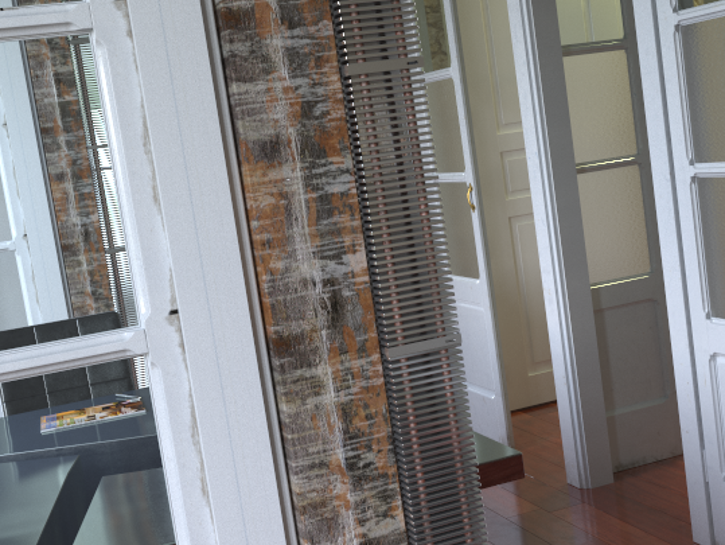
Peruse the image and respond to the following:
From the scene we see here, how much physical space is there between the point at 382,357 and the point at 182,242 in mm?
329

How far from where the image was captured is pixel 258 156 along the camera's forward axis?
1.63 metres

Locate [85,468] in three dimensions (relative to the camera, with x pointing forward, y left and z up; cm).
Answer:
(162, 37, -26)

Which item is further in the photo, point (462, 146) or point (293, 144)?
point (462, 146)

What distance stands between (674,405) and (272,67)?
3.31 meters

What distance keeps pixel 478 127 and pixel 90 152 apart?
4.00 meters

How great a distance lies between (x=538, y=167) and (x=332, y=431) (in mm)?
2695

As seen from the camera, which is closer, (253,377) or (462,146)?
(253,377)

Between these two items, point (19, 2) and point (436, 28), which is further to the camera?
point (436, 28)

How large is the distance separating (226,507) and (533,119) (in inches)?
110

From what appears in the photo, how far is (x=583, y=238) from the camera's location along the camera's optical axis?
168 inches

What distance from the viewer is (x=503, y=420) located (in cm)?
493

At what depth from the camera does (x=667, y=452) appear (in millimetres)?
4555

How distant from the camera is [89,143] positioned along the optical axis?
1592 mm

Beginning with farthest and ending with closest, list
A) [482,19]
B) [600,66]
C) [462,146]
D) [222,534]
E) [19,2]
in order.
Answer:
1. [482,19]
2. [462,146]
3. [600,66]
4. [222,534]
5. [19,2]

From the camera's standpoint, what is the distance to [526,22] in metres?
4.15

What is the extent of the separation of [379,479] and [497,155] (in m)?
3.92

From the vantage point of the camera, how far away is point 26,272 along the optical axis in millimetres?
1577

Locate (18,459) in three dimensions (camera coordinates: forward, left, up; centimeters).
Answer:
(159, 45, -24)

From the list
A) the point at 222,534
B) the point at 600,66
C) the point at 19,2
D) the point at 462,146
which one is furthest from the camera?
the point at 462,146

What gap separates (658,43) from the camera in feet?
11.2

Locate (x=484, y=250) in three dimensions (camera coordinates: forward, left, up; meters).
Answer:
(4.85, -0.50, 0.09)

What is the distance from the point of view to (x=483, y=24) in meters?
5.45
